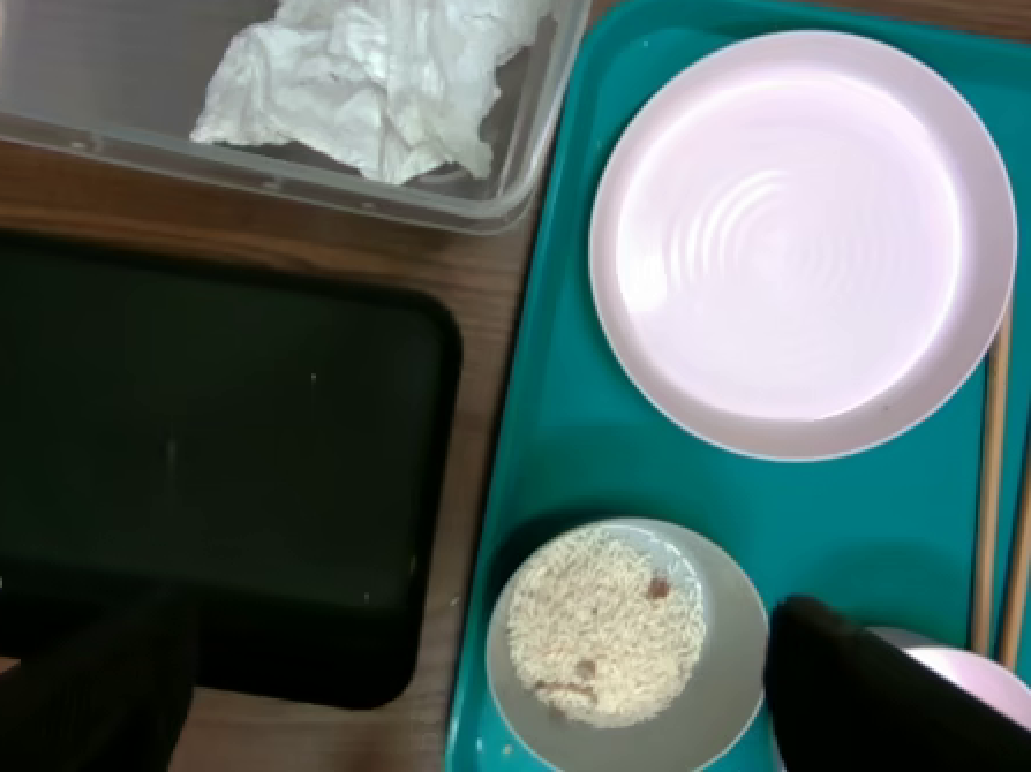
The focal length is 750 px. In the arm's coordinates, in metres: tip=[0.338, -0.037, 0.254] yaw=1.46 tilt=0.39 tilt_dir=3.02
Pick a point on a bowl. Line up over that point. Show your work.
Bowl: at (690, 736)
Spot straight below the gripper: (477, 396)
Gap right in the picture ≈ 0.097 m
Gap up in the picture ≈ -0.147 m
Picture right, in the arm's axes = (cos(yaw), sin(yaw)) = (cos(1.46), sin(1.46)) = (0.111, 0.994)
Picture up, in the arm's axes = (-sin(yaw), cos(yaw)) = (-0.994, 0.111)
Move = gap right * picture right + gap up * picture up = 0.097 * (0.111, 0.994) + (-0.147) * (-0.994, 0.111) = (0.157, 0.080) m
Goal = tip + move = (0.338, -0.037) + (0.157, 0.080) = (0.495, 0.043) m
Length of the move = sqrt(0.157^2 + 0.080^2) = 0.176 m
Lined up already (within 0.02 m)? 0.176 >= 0.02, so no
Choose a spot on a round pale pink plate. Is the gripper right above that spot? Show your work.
Round pale pink plate: at (801, 229)
Spot straight below the gripper: (477, 396)
Gap right in the picture ≈ 0.145 m
Gap up in the picture ≈ 0.080 m
Picture right, in the arm's axes = (cos(yaw), sin(yaw)) = (cos(1.46), sin(1.46)) = (0.111, 0.994)
Picture up, in the arm's axes = (-sin(yaw), cos(yaw)) = (-0.994, 0.111)
Move = gap right * picture right + gap up * picture up = 0.145 * (0.111, 0.994) + 0.080 * (-0.994, 0.111) = (-0.063, 0.153) m
Goal = tip + move = (0.338, -0.037) + (-0.063, 0.153) = (0.275, 0.116) m
Length of the move = sqrt((-0.063)^2 + 0.153^2) = 0.165 m
Lined up (within 0.02 m)? 0.165 >= 0.02, so no
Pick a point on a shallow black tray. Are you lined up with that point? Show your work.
Shallow black tray: at (121, 422)
Spot straight below the gripper: (477, 396)
Gap right in the picture ≈ -0.168 m
Gap up in the picture ≈ -0.015 m
Picture right, in the arm's axes = (cos(yaw), sin(yaw)) = (cos(1.46), sin(1.46)) = (0.111, 0.994)
Picture up, in the arm's axes = (-sin(yaw), cos(yaw)) = (-0.994, 0.111)
Move = gap right * picture right + gap up * picture up = -0.168 * (0.111, 0.994) + (-0.015) * (-0.994, 0.111) = (-0.004, -0.169) m
Goal = tip + move = (0.338, -0.037) + (-0.004, -0.169) = (0.334, -0.206) m
Length of the move = sqrt((-0.004)^2 + (-0.169)^2) = 0.169 m
Lined up (within 0.02 m)? 0.169 >= 0.02, so no
